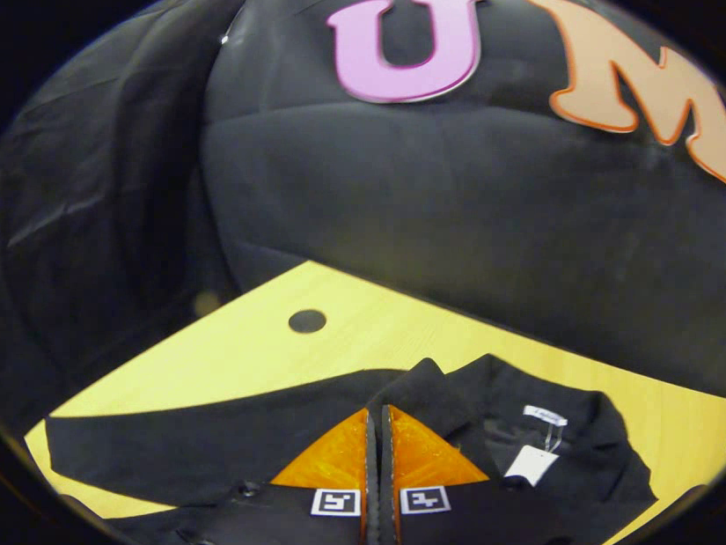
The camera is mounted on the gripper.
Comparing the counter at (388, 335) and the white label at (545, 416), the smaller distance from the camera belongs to the white label.
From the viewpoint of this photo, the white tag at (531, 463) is 0.168 meters away.
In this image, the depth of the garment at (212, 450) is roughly 0.196 meters.
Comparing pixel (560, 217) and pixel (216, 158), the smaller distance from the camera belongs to pixel (560, 217).
